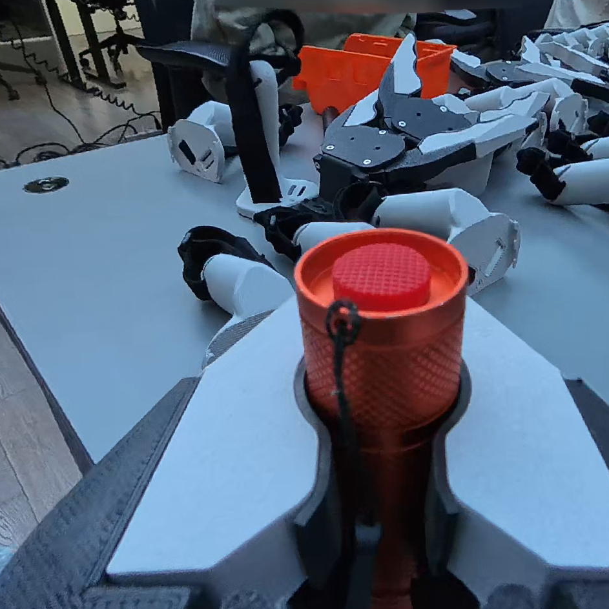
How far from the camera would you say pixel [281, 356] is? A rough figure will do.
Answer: 10 centimeters
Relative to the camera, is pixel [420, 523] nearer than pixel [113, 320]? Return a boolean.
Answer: true
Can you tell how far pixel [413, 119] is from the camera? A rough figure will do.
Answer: 43 centimeters
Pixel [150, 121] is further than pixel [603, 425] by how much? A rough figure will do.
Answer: 314 centimeters
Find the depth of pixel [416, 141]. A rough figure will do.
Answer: 41 centimeters
